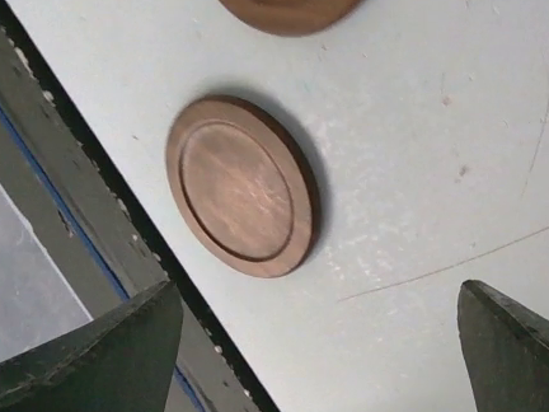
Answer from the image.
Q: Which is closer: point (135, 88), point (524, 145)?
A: point (524, 145)
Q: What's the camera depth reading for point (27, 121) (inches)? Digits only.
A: 14.2
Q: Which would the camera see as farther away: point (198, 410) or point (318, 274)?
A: point (198, 410)
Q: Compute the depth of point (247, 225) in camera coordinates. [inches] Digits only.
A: 10.3
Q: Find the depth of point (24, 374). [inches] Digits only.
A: 3.4
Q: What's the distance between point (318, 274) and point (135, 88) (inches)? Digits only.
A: 5.1
